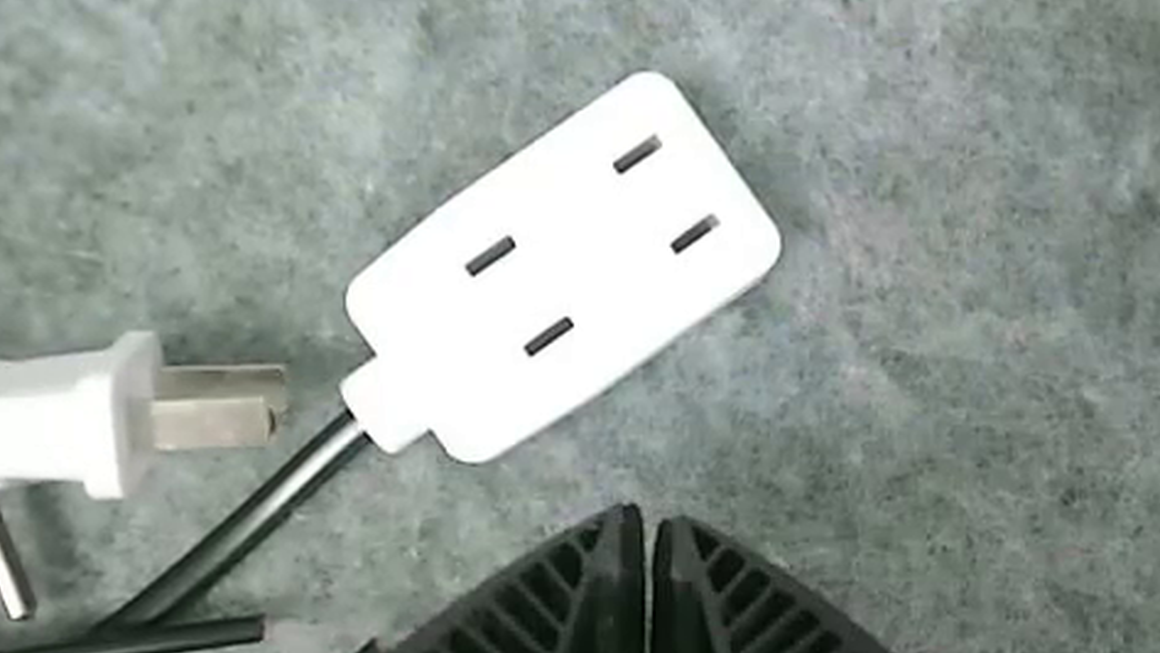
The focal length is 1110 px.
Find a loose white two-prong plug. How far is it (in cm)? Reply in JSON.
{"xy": [62, 425], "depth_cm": 12.8}
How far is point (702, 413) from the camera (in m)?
0.158
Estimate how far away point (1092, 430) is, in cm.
16.6
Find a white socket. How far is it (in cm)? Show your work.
Pixel: (560, 268)
Edge pixels: (359, 413), (724, 157)
Size in the image = sqrt((724 - 359)**2 + (413 - 157)**2) = 446 px
Real size ~ 5.7 cm
Distance = focal length * real size / size in the image = 1110 * 5.7 / 446 = 14.2 cm
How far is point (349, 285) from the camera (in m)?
0.152
